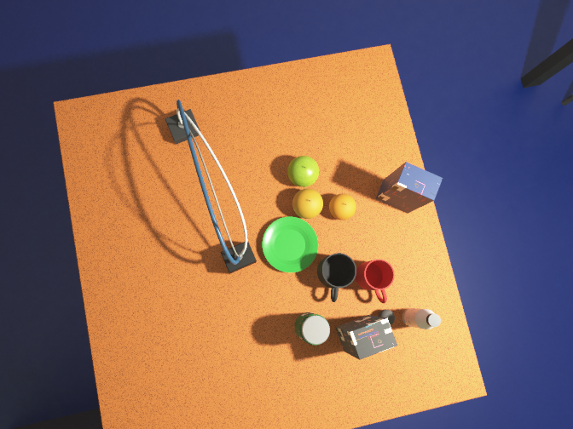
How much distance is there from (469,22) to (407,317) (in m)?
1.89

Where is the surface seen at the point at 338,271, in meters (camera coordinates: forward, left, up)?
(1.260, -0.140, -0.153)

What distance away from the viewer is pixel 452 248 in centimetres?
226.5

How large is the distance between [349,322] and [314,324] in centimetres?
17.0

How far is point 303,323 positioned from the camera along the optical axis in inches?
43.39

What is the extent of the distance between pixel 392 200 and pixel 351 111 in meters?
0.29

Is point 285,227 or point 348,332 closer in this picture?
point 348,332

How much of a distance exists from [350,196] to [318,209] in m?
0.10

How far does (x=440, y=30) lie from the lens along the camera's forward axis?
2458 millimetres

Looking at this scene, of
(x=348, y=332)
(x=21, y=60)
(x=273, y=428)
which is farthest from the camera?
(x=21, y=60)

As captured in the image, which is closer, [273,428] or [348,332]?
[348,332]

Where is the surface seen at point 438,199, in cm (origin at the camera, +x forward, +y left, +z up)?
(230.1, -73.4, 7.2)

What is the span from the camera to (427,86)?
7.864 ft

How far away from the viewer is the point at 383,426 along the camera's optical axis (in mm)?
2097

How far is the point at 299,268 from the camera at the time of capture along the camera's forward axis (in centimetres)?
123.8

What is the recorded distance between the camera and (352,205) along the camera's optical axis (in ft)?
4.05

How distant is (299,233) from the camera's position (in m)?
1.27
